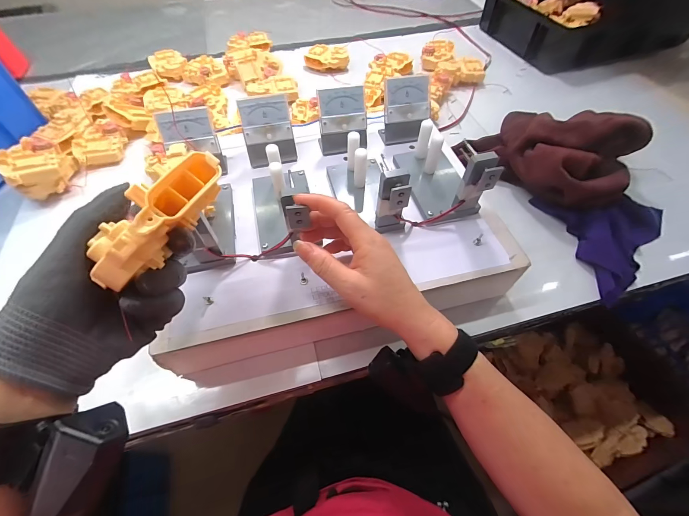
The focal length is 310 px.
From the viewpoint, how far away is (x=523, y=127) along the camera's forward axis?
0.497 meters

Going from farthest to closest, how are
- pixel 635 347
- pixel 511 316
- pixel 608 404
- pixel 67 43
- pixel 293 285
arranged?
pixel 635 347
pixel 608 404
pixel 67 43
pixel 511 316
pixel 293 285

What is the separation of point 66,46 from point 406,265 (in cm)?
103.0

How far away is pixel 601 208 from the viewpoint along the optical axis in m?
0.432

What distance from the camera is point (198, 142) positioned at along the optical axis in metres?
0.386

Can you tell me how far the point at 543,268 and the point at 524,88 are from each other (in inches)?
18.68

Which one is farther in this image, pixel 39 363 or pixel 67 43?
pixel 67 43

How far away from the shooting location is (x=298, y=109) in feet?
1.870

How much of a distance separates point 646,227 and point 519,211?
6.68 inches

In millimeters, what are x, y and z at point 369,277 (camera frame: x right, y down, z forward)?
(21, 16, 256)

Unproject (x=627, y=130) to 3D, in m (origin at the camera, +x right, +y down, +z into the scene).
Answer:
(0.386, -0.174, 0.417)

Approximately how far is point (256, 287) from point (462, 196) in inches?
9.79

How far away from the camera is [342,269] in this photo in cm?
26.1

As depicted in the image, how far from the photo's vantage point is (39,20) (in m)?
0.812

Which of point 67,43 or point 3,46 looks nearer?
point 3,46

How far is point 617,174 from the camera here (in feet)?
1.420

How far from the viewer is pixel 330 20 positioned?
922 millimetres

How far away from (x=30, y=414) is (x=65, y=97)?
0.650m

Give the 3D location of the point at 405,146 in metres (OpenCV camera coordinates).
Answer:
(0.089, -0.165, 0.450)

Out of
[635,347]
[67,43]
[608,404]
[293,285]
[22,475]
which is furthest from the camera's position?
[635,347]

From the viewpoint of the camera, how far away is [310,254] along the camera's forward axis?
0.881 ft

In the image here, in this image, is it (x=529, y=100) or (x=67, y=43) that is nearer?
(x=529, y=100)

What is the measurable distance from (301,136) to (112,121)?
354mm
